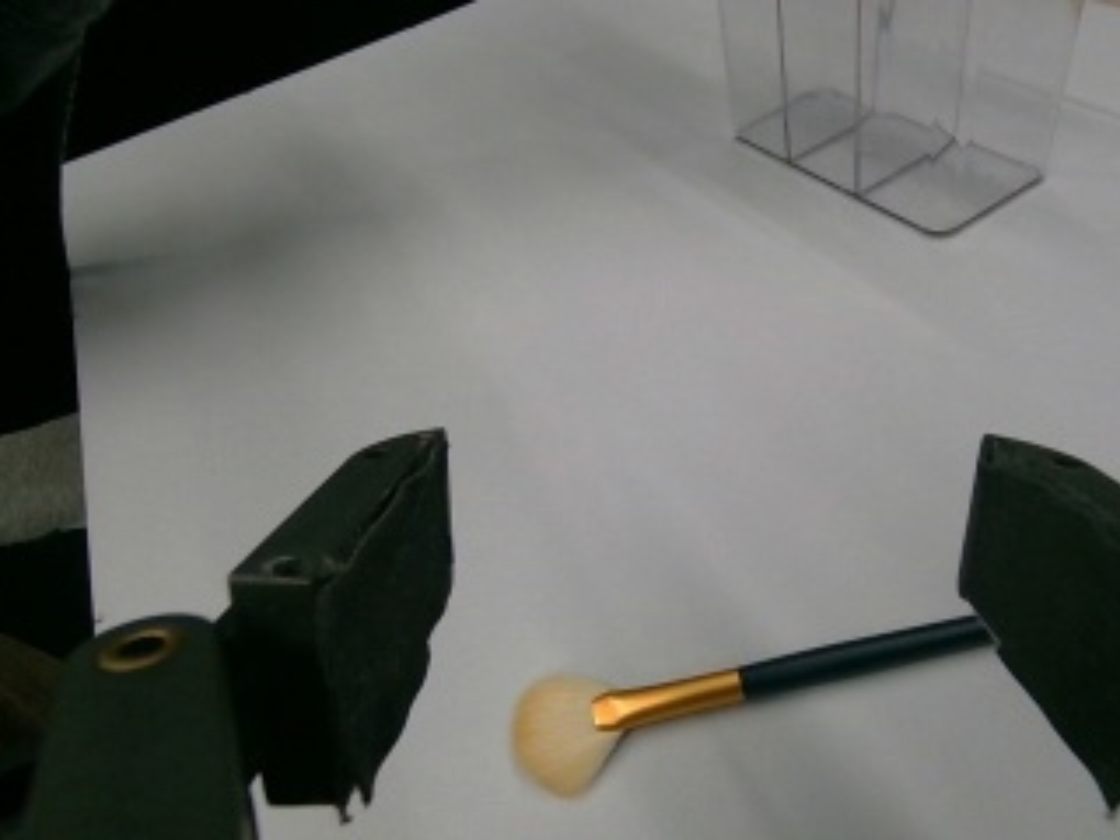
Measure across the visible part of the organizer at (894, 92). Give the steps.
Actual size: about 12.7 cm
Opposite edges: (736, 117), (1055, 117)
Size in the image = 1055 - 736 = 319 px
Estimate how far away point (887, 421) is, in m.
0.225
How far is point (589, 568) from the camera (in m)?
0.212
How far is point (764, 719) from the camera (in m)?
0.174
